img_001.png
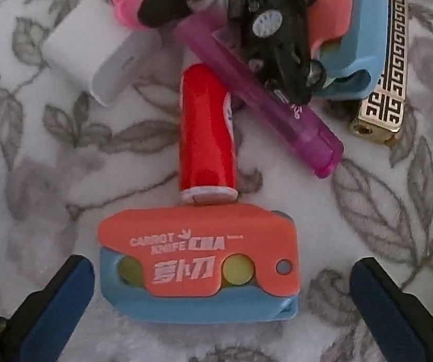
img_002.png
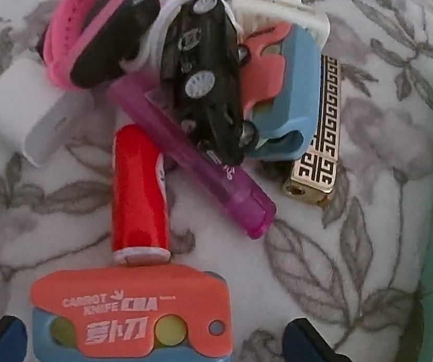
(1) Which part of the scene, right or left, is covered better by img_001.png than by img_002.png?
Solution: left
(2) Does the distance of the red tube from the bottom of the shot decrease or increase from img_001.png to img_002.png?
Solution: decrease
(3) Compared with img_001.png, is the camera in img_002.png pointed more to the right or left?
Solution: right
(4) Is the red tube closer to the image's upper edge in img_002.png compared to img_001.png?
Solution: no
